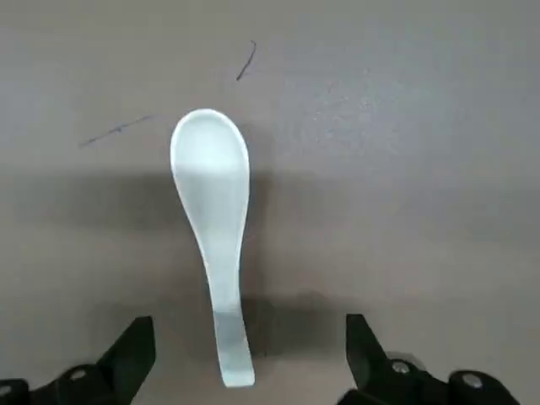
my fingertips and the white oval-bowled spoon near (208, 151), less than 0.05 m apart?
nope
